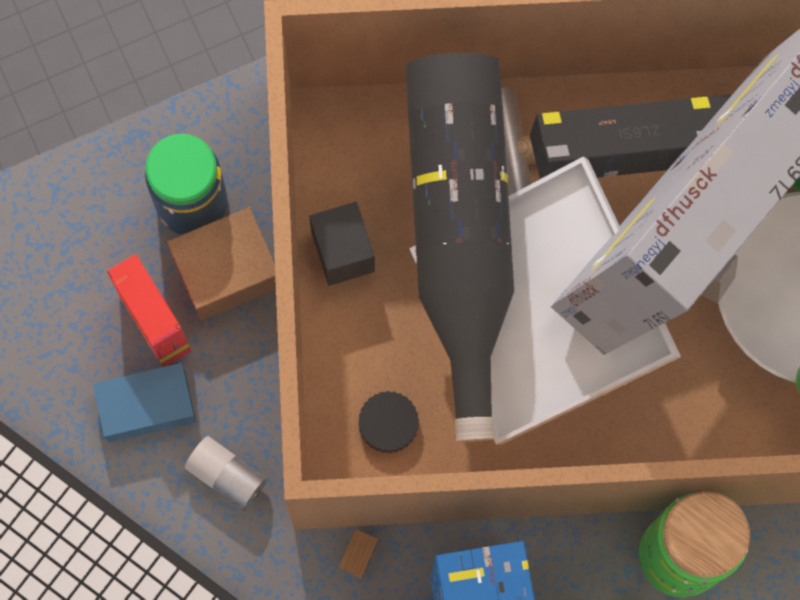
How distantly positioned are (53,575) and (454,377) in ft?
1.22

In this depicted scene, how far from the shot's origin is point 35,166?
5.644 feet

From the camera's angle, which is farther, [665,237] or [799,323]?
[799,323]

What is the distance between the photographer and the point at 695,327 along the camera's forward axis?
1.69m

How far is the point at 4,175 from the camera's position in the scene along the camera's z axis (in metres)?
1.72

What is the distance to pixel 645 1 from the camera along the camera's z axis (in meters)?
1.59

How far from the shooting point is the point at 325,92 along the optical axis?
1737 millimetres

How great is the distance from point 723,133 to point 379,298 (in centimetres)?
37.8

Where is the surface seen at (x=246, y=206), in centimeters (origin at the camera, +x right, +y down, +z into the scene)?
(-13.3, -8.1, 171.4)

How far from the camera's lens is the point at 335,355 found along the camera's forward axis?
1679mm

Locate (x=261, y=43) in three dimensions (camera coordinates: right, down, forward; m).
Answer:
(-0.192, -0.355, 2.741)

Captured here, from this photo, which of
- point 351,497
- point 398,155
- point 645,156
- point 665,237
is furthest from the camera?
point 398,155

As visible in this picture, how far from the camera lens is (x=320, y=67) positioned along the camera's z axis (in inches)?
66.59

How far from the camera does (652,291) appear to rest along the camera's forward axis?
1380mm

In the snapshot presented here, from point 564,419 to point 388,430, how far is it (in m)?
0.15

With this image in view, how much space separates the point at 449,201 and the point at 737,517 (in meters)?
0.33

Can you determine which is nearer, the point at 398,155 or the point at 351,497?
the point at 351,497
